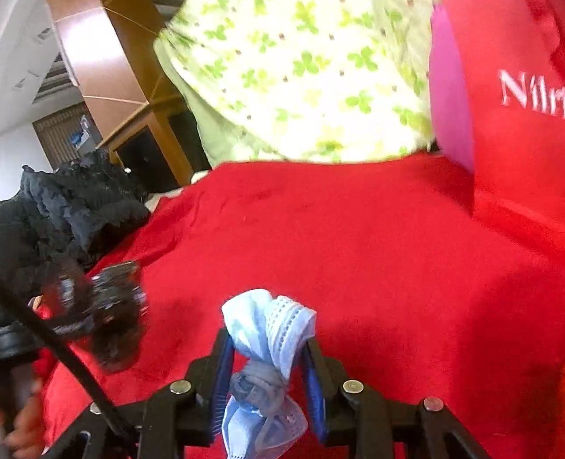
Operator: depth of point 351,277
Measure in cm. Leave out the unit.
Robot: 31.0
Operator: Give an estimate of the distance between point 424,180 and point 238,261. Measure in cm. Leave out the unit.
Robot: 37.3
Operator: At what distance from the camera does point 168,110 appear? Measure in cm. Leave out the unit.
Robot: 97.7
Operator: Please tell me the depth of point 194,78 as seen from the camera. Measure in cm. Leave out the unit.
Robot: 89.8
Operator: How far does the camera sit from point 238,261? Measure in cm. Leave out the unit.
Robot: 44.8
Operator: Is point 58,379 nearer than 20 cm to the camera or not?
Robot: No
